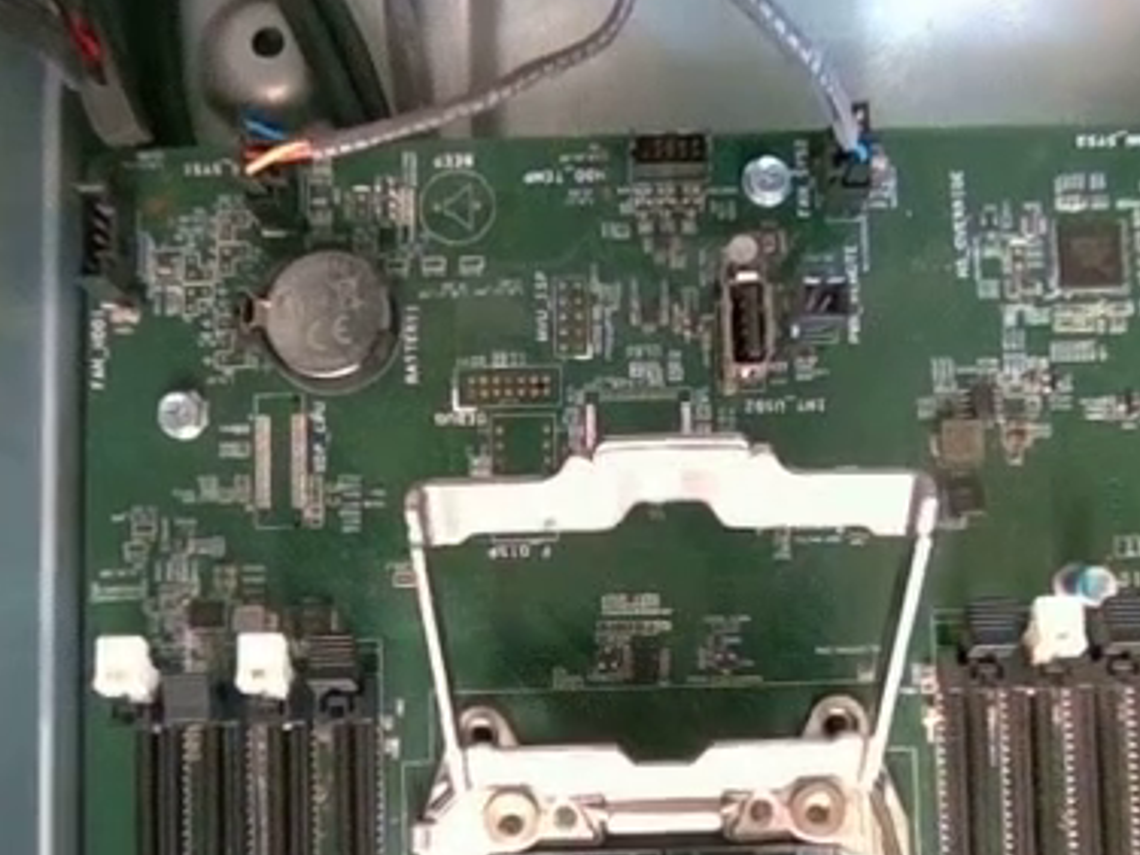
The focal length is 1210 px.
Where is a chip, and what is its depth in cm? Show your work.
Position in the image: (1092, 266)
Opposite edges: (1091, 214), (1091, 290)
Span in pixels = 290 − 214 = 76 px
Real span ≈ 1.3 cm
Depth = focal length × real span / span in pixels = 1210 × 1.3 / 76 = 20.7 cm
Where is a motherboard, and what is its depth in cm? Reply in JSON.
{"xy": [633, 549], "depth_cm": 19.4}
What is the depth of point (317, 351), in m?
0.189
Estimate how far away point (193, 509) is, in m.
0.194
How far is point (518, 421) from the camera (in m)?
0.195
